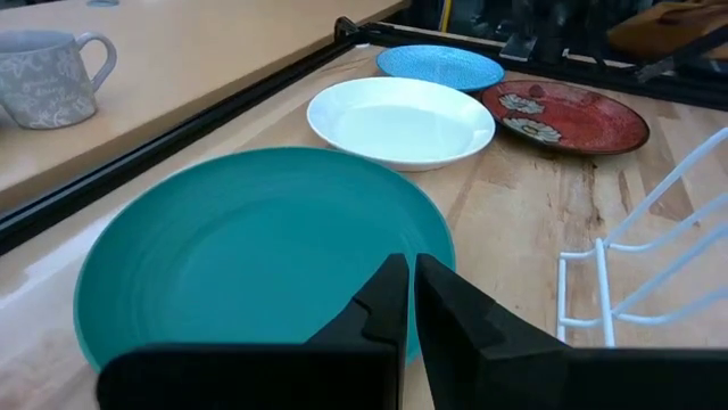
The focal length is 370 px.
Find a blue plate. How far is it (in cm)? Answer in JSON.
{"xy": [453, 67], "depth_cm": 64.1}
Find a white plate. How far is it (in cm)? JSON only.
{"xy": [407, 123], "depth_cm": 48.8}
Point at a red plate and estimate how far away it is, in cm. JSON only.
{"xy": [564, 115], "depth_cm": 52.5}
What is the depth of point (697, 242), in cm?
33.9
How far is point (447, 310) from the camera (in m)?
0.070
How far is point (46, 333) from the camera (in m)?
0.243
